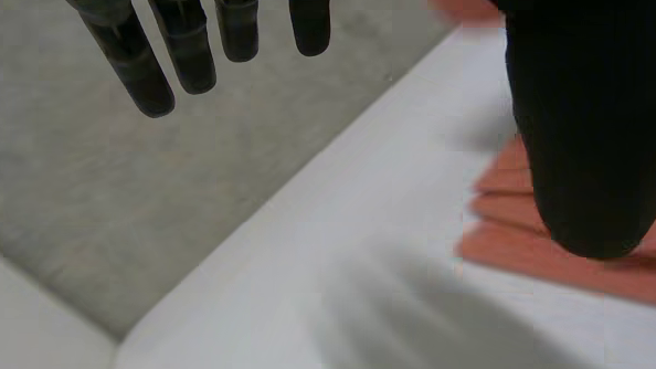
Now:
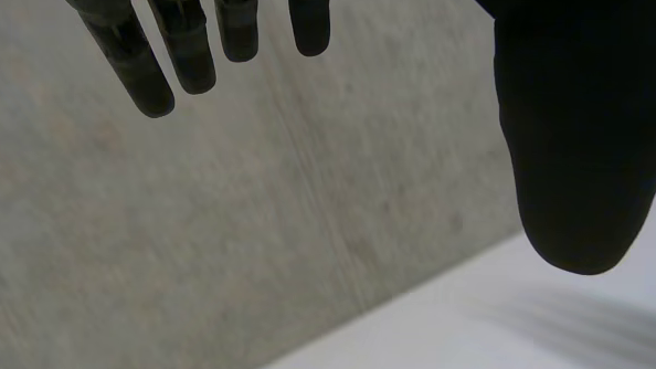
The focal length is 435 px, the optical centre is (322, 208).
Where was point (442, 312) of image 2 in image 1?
[458, 55]
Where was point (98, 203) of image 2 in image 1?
[73, 52]
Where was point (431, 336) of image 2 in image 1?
[450, 75]
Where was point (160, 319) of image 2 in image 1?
[182, 154]
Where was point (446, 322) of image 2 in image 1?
[464, 59]
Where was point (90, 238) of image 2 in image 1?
[81, 91]
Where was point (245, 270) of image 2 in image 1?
[246, 81]
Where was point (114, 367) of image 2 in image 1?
[157, 209]
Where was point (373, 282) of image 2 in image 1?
[382, 59]
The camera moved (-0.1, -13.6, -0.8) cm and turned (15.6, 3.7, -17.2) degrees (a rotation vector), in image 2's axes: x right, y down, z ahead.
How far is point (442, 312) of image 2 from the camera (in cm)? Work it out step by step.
Same point in image 1: (458, 55)
Lens distortion: small
Without the rotation = (458, 55) rotated by (-15.6, -3.7, 17.2) degrees = (442, 219)
Disparity in y = 219 - 312 = -93 px
Pixels from centre = 219 - 208 = 11 px
Depth = (focal length * move down - pixels from centre * move ahead) / disparity = (435 * (-13.6) - 11 * (-0.8)) / (-93) = (-5916 - (-8.8)) / (-93) = -5907.2 / (-93) = 63.5 cm
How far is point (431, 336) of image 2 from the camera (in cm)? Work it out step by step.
Same point in image 1: (450, 75)
Lens distortion: small
Without the rotation = (450, 75) rotated by (-15.6, -3.7, 17.2) degrees = (431, 234)
Disparity in y = 234 - 336 = -102 px
Pixels from centre = 234 - 208 = 26 px
Depth = (focal length * move down - pixels from centre * move ahead) / disparity = (435 * (-13.6) - 26 * (-0.8)) / (-102) = (-5916 - (-20.8)) / (-102) = -5895.2 / (-102) = 57.8 cm
